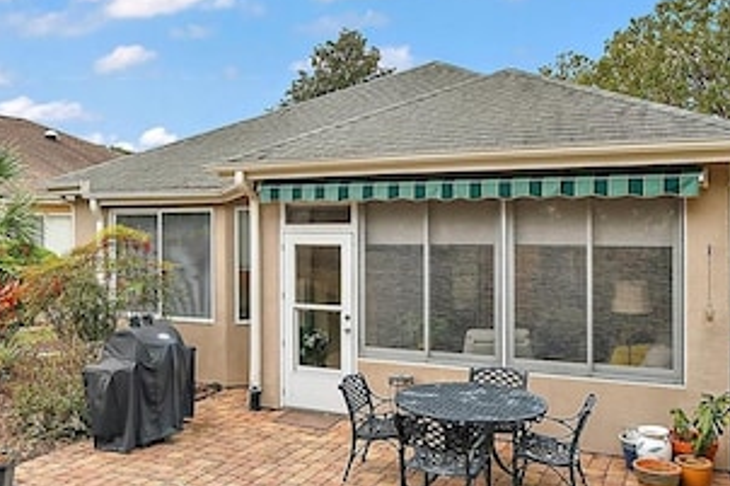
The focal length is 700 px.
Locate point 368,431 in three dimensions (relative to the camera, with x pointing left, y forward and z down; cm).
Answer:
(-2, 732, 192)

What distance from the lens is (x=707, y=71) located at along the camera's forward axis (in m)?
28.1

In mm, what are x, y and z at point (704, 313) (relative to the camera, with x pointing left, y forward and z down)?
(-3592, 7665, 728)

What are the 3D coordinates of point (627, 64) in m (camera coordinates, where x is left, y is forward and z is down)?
(-10.93, 29.53, -7.54)

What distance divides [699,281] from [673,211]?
0.80 meters

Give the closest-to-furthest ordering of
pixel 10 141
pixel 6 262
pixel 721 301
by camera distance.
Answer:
pixel 721 301
pixel 6 262
pixel 10 141

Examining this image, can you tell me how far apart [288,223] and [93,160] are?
19458mm

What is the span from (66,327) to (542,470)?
693 cm

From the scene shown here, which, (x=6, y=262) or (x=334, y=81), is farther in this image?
(x=334, y=81)

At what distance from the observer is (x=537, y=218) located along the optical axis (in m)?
8.44

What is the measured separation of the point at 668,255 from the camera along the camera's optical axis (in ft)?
25.9

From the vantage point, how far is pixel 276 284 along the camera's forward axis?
9.95 meters

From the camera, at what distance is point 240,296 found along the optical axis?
11.1 metres

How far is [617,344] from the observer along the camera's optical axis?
8129 mm

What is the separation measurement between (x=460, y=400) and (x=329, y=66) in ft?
107

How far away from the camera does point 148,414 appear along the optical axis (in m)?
8.39

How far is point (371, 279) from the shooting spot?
9335 millimetres

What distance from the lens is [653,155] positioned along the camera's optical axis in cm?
744

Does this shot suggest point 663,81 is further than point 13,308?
Yes

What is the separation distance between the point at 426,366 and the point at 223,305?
369 centimetres

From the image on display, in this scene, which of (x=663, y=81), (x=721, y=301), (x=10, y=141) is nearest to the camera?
(x=721, y=301)

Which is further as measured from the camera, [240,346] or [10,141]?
[10,141]

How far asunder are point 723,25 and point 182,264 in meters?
25.4
